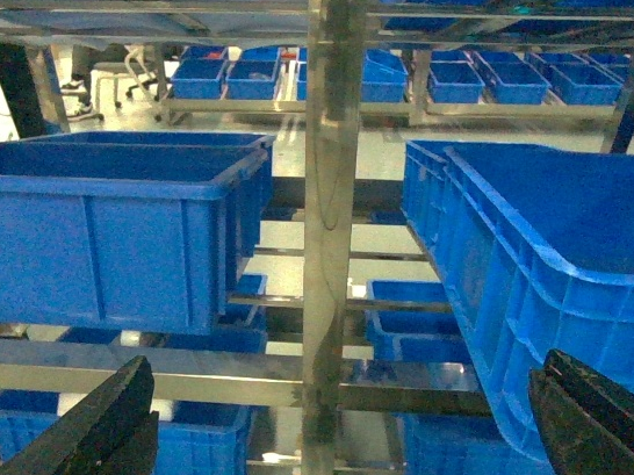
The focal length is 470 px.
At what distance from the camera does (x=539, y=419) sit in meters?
0.103

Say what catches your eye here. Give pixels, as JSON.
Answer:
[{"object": "shelf", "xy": [325, 198]}]

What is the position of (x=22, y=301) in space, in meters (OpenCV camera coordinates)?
(-0.328, 0.071, 0.510)

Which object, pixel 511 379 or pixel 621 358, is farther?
pixel 511 379

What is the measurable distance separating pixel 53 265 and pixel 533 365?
18.46 inches

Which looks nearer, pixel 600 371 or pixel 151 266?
pixel 600 371

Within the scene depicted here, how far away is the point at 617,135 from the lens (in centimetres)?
105.0

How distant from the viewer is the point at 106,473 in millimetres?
77

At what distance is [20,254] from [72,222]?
3.04 inches

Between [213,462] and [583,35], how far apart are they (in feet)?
2.955

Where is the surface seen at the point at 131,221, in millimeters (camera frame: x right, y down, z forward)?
(-187, -16, 469)

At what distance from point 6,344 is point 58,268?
0.345ft

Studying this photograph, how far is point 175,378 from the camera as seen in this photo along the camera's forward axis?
466 millimetres

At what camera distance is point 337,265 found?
391mm

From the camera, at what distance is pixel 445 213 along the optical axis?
65.3 centimetres

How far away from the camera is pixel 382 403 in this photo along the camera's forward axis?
0.465 m

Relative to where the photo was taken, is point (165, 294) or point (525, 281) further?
point (165, 294)

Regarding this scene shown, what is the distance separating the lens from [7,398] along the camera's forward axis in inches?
29.58
